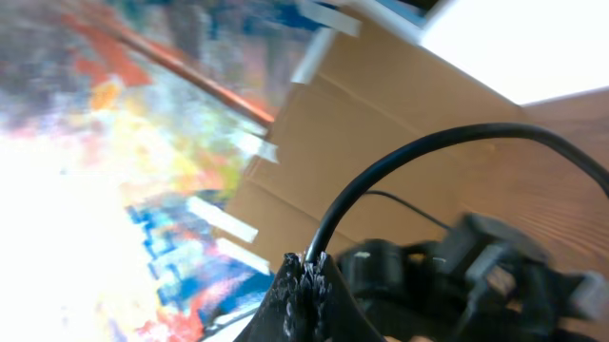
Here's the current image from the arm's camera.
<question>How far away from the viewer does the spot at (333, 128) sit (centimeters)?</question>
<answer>94.4 centimeters</answer>
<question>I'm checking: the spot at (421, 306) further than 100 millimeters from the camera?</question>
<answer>yep</answer>
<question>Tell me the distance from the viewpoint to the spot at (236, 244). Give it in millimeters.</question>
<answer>978 millimeters</answer>
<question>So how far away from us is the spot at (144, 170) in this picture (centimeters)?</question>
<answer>97.5 centimeters</answer>
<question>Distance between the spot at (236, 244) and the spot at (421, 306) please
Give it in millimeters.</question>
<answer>791 millimeters</answer>
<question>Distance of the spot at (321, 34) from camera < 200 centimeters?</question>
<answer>yep</answer>
